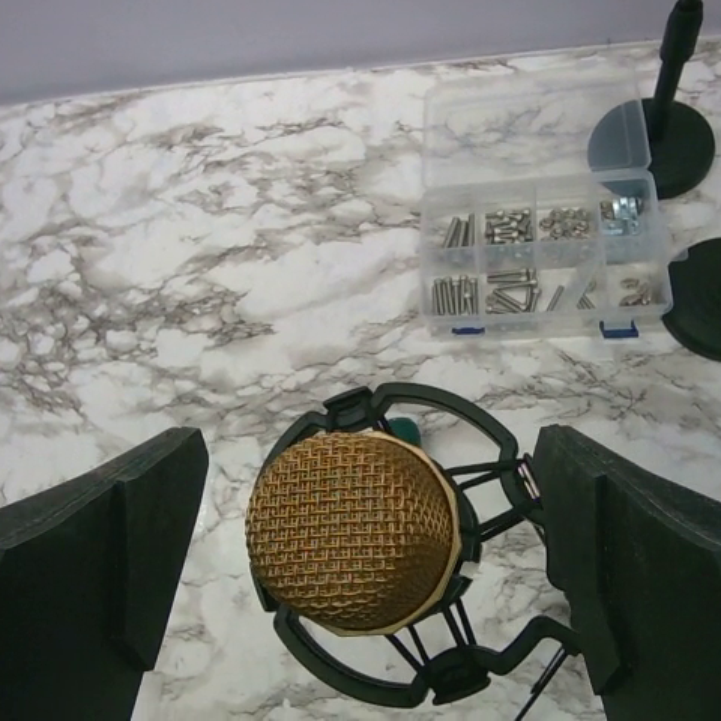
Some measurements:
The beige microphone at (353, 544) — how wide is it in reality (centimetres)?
4.8 cm
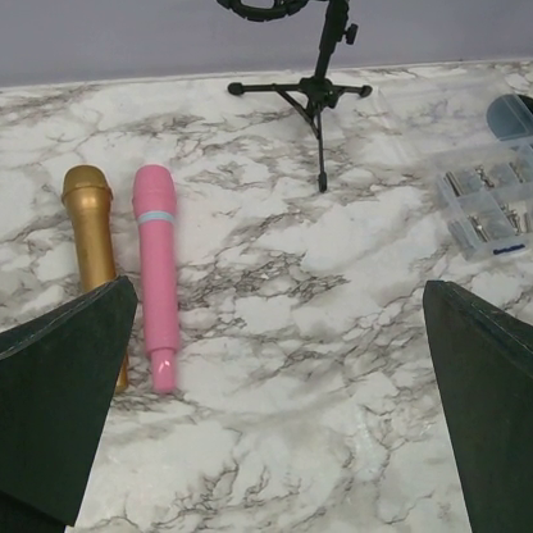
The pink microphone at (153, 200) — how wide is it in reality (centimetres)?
3.2 cm
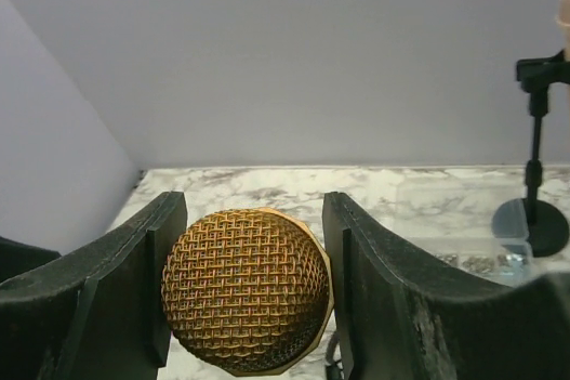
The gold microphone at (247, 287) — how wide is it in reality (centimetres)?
4.5 cm
